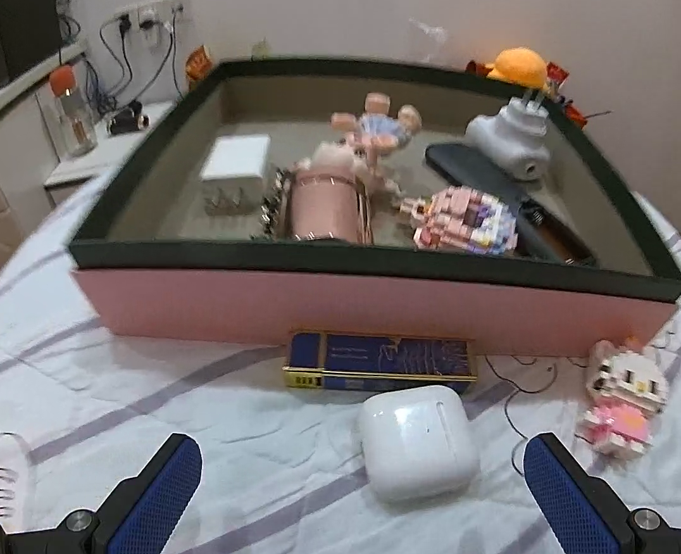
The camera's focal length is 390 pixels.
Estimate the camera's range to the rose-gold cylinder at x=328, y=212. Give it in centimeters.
Roughly 16.7 cm.

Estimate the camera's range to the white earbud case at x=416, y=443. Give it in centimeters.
Roughly 12.5 cm.

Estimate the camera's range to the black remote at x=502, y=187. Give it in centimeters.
Roughly 23.5 cm.

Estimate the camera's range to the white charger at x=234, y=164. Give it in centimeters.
Roughly 22.5 cm.

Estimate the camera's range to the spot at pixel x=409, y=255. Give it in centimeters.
Roughly 13.2 cm.

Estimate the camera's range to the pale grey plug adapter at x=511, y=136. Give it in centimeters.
Roughly 25.0 cm.

